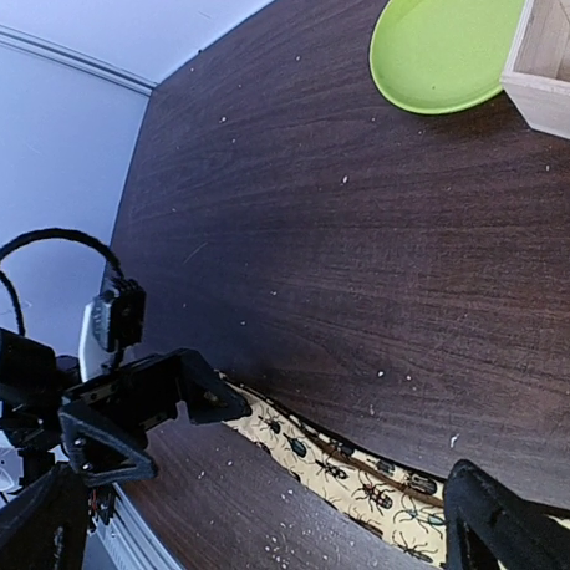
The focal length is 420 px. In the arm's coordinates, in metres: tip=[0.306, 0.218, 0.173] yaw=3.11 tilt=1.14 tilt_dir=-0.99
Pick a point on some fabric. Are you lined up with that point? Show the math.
Fabric: at (395, 502)
Spot straight below the gripper: (502, 448)
Gap right in the picture ~ -0.065 m
Gap up in the picture ~ -0.025 m
Picture right, in the arm's axes = (cos(yaw), sin(yaw)) = (cos(3.11), sin(3.11)) = (-1.000, 0.032)
Picture up, in the arm's axes = (-sin(yaw), cos(yaw)) = (-0.032, -1.000)
Move = gap right * picture right + gap up * picture up = -0.065 * (-1.000, 0.032) + (-0.025) * (-0.032, -1.000) = (0.066, 0.023) m
New position = tip + move = (0.306, 0.218) + (0.066, 0.023) = (0.372, 0.241) m
Distance to move = sqrt(0.066**2 + 0.023**2) = 0.070 m
Lined up (within 0.02 m)? 0.070 >= 0.02, so no
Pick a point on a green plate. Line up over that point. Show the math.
Green plate: at (444, 31)
Spot straight below the gripper: (502, 448)
Gap right in the picture ~ 0.043 m (measured in the arm's xy plane; from this camera angle, the point appears left of the landing spot)
Gap up in the picture ~ 0.274 m
Picture right, in the arm's axes = (cos(yaw), sin(yaw)) = (cos(3.11), sin(3.11)) = (-1.000, 0.032)
Picture up, in the arm's axes = (-sin(yaw), cos(yaw)) = (-0.032, -1.000)
Move = gap right * picture right + gap up * picture up = 0.043 * (-1.000, 0.032) + 0.274 * (-0.032, -1.000) = (-0.052, -0.273) m
New position = tip + move = (0.306, 0.218) + (-0.052, -0.273) = (0.254, -0.055) m
Distance to move = sqrt((-0.052)**2 + (-0.273)**2) = 0.278 m
Lined up to begin with (within 0.02 m)? 0.278 >= 0.02, so no
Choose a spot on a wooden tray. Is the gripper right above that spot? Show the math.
Wooden tray: at (558, 87)
Spot straight below the gripper: (502, 448)
Gap right in the picture ~ 0.090 m
Gap up in the picture ~ 0.144 m
Picture right, in the arm's axes = (cos(yaw), sin(yaw)) = (cos(3.11), sin(3.11)) = (-1.000, 0.032)
Picture up, in the arm's axes = (-sin(yaw), cos(yaw)) = (-0.032, -1.000)
Move = gap right * picture right + gap up * picture up = 0.090 * (-1.000, 0.032) + 0.144 * (-0.032, -1.000) = (-0.095, -0.141) m
New position = tip + move = (0.306, 0.218) + (-0.095, -0.141) = (0.211, 0.077) m
Distance to move = sqrt((-0.095)**2 + (-0.141)**2) = 0.170 m
Lined up (within 0.02 m)? 0.170 >= 0.02, so no
